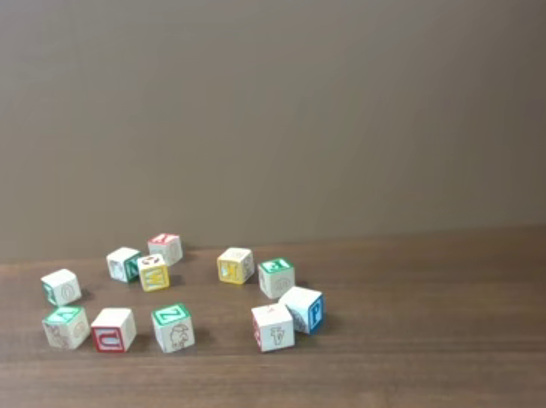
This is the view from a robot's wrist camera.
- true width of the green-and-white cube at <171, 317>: 1.4 in
